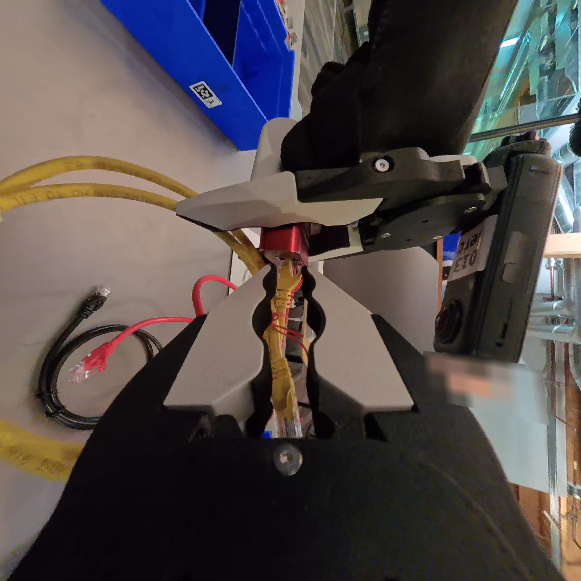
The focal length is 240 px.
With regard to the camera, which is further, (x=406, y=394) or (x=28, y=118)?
(x=28, y=118)

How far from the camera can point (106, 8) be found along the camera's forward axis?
0.910ft

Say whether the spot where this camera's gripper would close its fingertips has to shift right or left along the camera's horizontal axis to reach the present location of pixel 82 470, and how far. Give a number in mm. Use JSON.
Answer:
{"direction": "left", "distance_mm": 44}

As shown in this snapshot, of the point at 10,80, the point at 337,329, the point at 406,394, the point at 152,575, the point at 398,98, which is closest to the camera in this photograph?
the point at 152,575

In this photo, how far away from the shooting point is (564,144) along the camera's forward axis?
2712 millimetres

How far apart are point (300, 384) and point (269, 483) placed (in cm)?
276.4

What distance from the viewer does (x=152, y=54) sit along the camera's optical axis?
1.053ft

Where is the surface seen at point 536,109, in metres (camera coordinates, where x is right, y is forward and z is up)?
(3.319, 3.283, 2.439)

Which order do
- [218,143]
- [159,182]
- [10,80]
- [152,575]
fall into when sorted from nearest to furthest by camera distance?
[152,575], [159,182], [10,80], [218,143]

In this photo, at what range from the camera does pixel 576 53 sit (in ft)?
9.129

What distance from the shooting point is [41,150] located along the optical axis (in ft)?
0.759

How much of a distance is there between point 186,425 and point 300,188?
9.8 cm

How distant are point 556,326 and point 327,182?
150.32 inches

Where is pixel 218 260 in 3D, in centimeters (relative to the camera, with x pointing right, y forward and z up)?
(-13.4, 45.4, 5.5)

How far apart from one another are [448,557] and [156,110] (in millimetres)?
466

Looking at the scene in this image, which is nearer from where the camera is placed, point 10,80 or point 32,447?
point 32,447

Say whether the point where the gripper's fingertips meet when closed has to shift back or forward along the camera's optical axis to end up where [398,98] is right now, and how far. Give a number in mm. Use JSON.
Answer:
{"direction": "back", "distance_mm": 44}

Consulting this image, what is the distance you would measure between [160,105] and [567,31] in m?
5.373

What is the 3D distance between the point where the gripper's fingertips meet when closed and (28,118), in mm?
288

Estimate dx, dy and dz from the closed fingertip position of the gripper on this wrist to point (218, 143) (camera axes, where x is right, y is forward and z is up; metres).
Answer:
(-0.133, 0.294, 0.255)

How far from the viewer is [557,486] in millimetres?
3208

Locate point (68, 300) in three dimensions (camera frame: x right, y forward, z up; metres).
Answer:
(-0.230, 0.252, -0.010)

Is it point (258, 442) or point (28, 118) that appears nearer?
point (258, 442)

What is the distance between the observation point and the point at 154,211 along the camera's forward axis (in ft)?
1.103

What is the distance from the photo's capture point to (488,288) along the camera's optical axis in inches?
4.57

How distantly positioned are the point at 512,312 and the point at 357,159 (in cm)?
10.1

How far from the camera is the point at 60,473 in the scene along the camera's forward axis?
0.307ft
